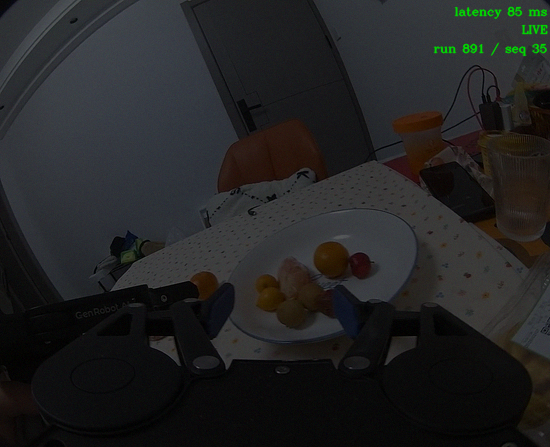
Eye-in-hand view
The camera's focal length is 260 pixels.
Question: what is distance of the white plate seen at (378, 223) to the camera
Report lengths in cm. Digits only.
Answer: 28.1

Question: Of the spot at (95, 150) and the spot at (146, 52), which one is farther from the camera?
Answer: spot at (95, 150)

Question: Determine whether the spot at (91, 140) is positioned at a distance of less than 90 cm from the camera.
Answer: No.

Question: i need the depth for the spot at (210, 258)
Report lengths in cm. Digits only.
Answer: 46.5

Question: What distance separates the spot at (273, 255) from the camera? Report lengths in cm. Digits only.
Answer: 32.8

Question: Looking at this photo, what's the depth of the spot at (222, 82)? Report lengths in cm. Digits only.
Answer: 151.3

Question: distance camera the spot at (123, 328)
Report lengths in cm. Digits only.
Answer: 7.3

